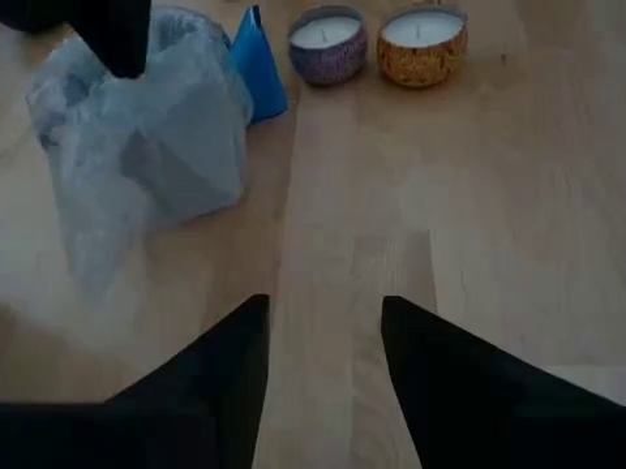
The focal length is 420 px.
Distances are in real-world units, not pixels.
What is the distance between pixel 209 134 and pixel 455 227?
15.0 cm

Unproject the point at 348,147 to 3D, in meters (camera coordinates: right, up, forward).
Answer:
(0.024, 0.060, 0.293)

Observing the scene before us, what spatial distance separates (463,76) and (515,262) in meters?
0.156

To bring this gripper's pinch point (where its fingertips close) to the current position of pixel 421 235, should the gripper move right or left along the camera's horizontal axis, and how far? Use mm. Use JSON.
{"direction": "right", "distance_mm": 59}

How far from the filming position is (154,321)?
243 mm

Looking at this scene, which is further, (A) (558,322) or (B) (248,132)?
(B) (248,132)

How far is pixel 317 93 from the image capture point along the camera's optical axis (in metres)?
0.333

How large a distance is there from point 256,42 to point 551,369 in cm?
25.7

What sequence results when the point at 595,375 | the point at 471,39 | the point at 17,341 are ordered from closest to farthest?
the point at 595,375, the point at 17,341, the point at 471,39

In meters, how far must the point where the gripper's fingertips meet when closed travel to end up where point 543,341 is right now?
0.141

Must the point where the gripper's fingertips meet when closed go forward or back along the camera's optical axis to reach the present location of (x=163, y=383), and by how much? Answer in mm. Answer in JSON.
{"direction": "back", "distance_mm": 50}

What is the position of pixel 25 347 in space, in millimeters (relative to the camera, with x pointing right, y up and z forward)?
(-179, -70, 248)

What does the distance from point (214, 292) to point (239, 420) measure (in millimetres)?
184

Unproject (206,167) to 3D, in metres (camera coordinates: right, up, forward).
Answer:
(-0.064, 0.040, 0.251)

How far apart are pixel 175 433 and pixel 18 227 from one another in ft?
1.135

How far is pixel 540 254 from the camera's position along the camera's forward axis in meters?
0.226

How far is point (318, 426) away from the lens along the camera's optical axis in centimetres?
19.5

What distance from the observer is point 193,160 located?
0.243m

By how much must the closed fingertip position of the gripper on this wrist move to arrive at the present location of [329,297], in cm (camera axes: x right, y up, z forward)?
(0.6, -1.4, 12.2)

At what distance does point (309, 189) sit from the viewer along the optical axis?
0.279m

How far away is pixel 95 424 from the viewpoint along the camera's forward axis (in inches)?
1.29

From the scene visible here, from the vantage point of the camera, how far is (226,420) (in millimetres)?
61

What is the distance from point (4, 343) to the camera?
0.252 meters

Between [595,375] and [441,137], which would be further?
[441,137]

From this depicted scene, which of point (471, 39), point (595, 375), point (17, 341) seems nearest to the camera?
point (595, 375)

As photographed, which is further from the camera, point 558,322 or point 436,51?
point 436,51

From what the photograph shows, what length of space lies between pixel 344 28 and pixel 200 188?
0.169 meters
